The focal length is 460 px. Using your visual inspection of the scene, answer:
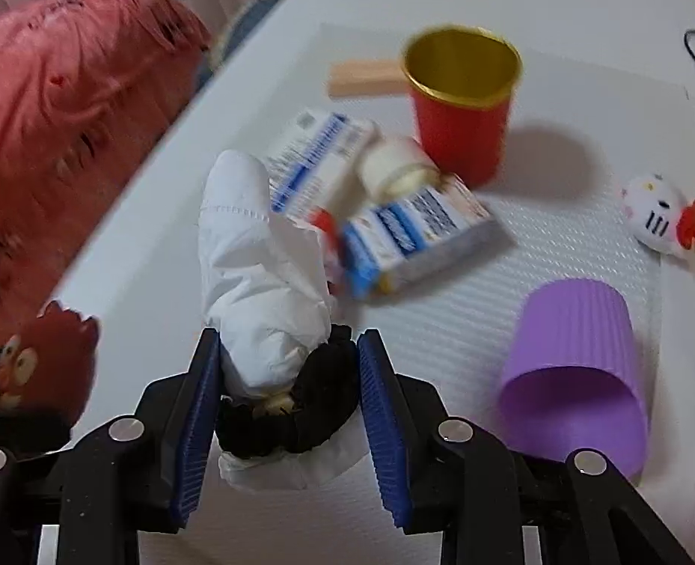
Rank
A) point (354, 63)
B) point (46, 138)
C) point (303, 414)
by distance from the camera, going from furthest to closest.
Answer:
1. point (46, 138)
2. point (354, 63)
3. point (303, 414)

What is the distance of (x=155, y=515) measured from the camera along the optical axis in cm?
6.7

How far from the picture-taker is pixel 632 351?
0.158 metres

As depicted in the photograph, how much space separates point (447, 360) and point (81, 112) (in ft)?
3.758

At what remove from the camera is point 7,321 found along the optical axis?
0.954m

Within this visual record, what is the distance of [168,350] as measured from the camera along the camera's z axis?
0.249 metres

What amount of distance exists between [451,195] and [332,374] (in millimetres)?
155

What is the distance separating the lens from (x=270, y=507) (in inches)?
7.86

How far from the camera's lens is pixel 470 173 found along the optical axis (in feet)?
0.857

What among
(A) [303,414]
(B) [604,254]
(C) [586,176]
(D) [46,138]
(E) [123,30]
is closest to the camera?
(A) [303,414]

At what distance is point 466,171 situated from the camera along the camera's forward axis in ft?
0.851

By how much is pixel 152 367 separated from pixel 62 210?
1053mm

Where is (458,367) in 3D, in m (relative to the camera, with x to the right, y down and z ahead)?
(0.055, 0.042, 0.222)

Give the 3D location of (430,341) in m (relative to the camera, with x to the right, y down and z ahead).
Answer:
(0.042, 0.030, 0.231)

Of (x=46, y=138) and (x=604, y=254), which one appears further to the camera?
(x=46, y=138)

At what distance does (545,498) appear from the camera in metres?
0.072

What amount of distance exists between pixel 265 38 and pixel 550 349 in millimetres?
393

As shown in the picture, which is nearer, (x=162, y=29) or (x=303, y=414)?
(x=303, y=414)

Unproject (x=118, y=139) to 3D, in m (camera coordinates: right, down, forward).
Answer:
(-0.646, -0.399, 1.152)

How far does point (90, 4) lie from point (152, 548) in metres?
1.402

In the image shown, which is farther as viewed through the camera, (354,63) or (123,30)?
(123,30)

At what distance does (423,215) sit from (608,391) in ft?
0.425

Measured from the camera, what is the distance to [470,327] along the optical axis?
0.759 ft
